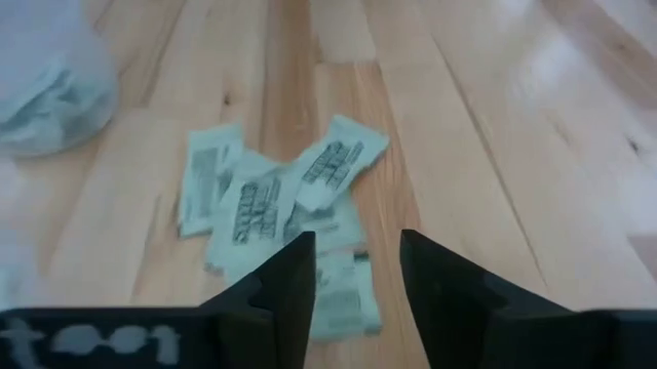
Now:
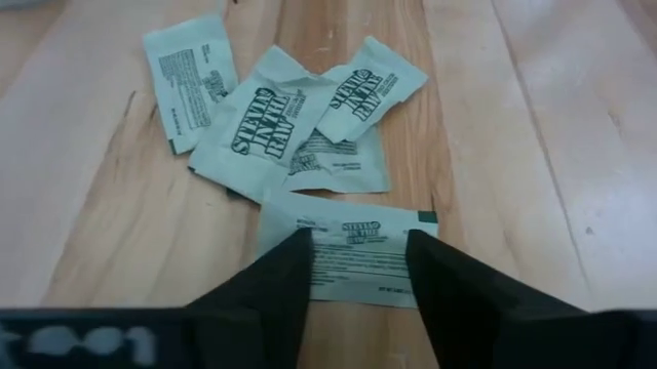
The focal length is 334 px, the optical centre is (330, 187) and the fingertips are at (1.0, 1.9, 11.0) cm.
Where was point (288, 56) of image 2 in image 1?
[260, 155]
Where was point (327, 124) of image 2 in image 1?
[304, 199]
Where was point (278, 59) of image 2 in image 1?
[253, 160]
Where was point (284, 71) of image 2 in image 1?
[259, 167]
